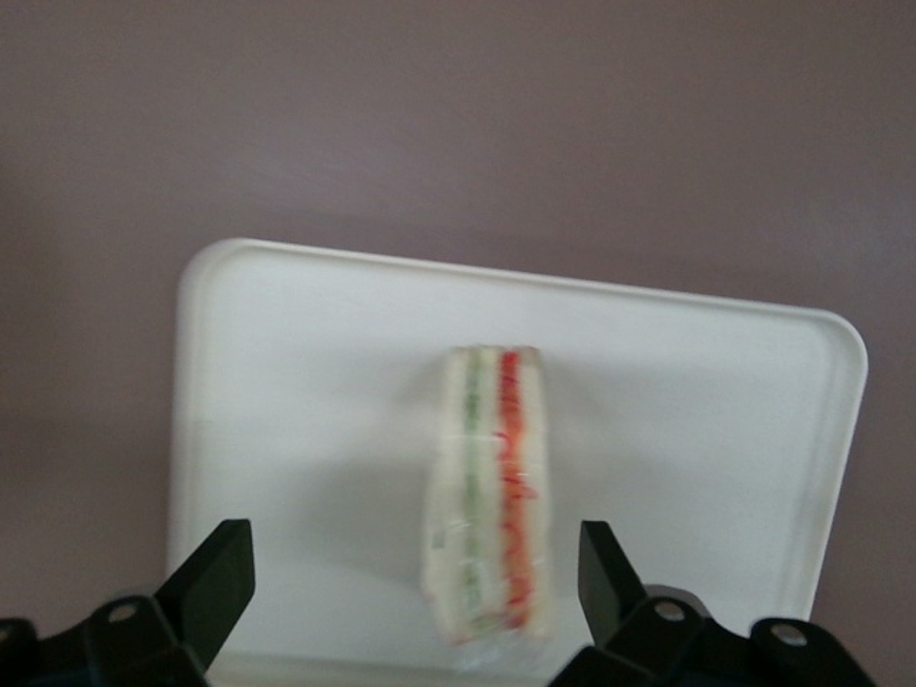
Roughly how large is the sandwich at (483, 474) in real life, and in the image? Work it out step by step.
True size ≈ 14.4 cm
Endpoints: (480, 346), (488, 635)
Apparent size = √((488 − 480)² + (635 − 346)²) = 289 px
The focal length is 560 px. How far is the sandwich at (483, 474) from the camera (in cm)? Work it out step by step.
Depth = focal length × true size ÷ apparent size = 560 × 14.4 ÷ 289 = 27.9 cm
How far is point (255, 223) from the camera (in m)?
0.298
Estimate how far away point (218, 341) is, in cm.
30.4
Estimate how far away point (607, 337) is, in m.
0.309
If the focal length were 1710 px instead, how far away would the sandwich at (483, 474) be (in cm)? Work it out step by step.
Depth = focal length × true size ÷ apparent size = 1710 × 14.4 ÷ 289 = 85.2 cm
